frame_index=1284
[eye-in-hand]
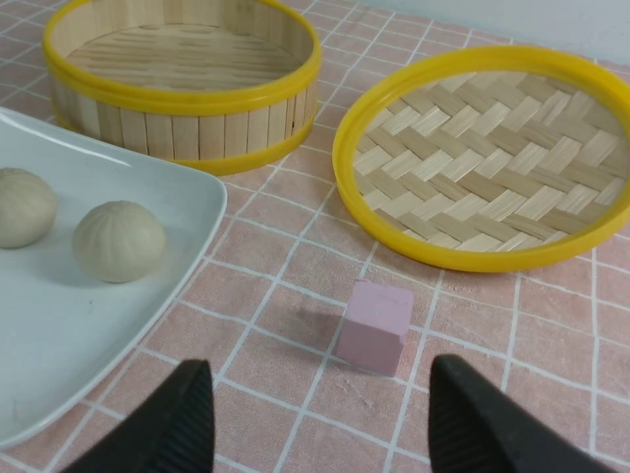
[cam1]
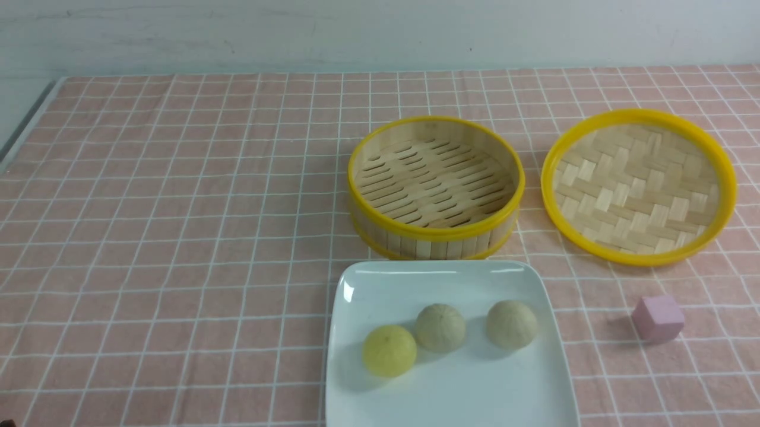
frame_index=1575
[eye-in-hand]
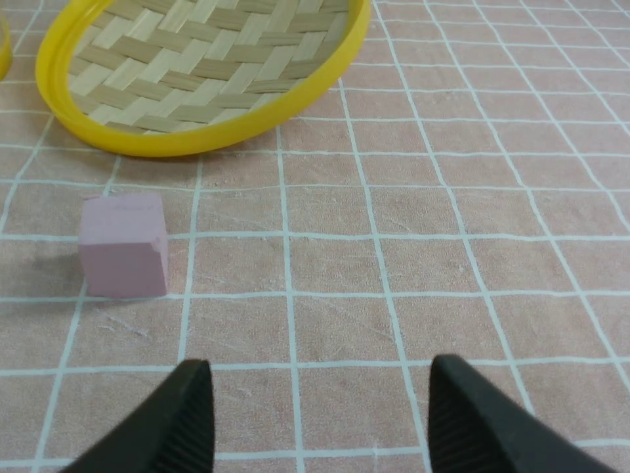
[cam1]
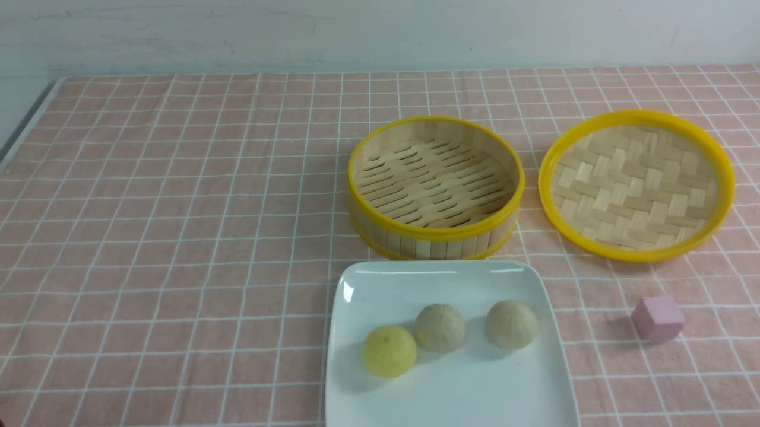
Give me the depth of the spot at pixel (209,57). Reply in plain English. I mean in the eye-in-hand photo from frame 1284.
Along the camera's viewing axis, the spot at pixel (209,57) is 0.55 m out.
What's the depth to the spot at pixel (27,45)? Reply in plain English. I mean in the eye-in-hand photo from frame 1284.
The z-distance from the camera to the spot at pixel (27,45) is 0.59 m.
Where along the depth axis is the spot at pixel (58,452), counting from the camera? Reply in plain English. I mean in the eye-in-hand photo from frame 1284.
From the lens, the spot at pixel (58,452) is about 0.28 m away.
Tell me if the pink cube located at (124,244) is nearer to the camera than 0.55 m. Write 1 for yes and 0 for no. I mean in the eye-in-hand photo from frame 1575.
1
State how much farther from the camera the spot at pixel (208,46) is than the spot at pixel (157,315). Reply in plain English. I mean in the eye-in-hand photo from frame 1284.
The depth of the spot at pixel (208,46) exceeds that of the spot at pixel (157,315) by 0.25 m.
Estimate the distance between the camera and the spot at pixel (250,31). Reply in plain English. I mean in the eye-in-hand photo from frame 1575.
Relative to the camera, the spot at pixel (250,31) sits at a depth of 0.42 m.
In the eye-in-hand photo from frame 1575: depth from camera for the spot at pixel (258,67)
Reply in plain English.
From the lens, the spot at pixel (258,67) is about 0.40 m away.
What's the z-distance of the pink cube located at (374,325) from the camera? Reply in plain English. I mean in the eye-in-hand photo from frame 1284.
The pink cube located at (374,325) is at a depth of 0.31 m.
